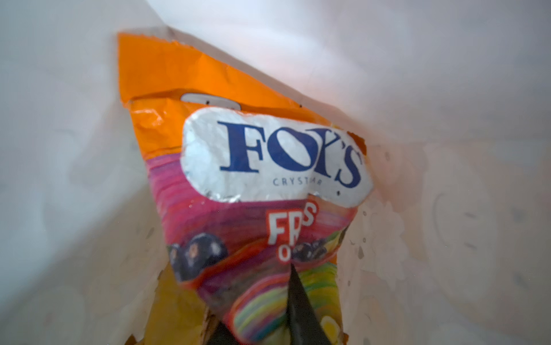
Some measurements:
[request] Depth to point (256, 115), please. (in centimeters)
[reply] 7.5 centimeters
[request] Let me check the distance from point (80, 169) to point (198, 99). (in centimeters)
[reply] 4.4 centimeters
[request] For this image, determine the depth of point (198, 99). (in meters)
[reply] 0.073 meters
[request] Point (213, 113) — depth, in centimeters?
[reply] 6.9 centimeters
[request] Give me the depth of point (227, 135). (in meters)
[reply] 0.068 meters
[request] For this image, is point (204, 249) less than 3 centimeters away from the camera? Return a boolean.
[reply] False
